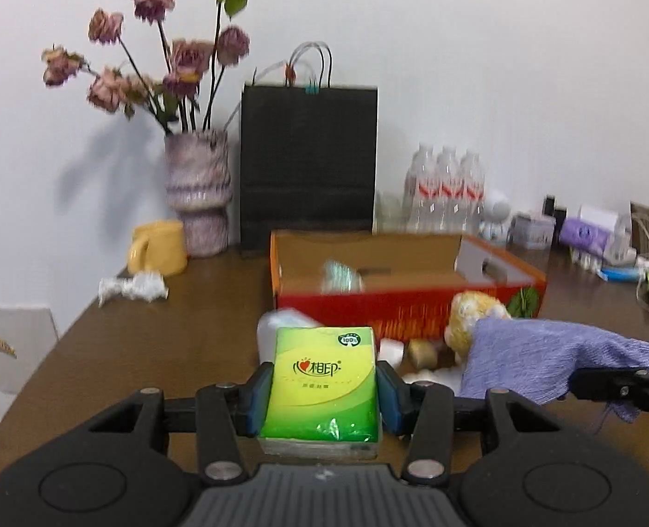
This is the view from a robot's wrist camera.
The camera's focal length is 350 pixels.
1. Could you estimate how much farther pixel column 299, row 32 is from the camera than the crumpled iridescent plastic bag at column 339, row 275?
Approximately 25.3cm
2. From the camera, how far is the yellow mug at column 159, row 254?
Approximately 53.0cm
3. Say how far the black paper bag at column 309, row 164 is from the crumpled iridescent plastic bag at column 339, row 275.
Approximately 31.9cm
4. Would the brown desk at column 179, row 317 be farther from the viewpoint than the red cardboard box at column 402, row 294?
Yes
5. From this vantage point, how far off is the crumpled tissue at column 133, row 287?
Approximately 46.0cm
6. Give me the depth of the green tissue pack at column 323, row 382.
Approximately 12.9cm
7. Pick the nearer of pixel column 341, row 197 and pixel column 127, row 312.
Pixel column 127, row 312
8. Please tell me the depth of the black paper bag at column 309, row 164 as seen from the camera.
Approximately 62.8cm
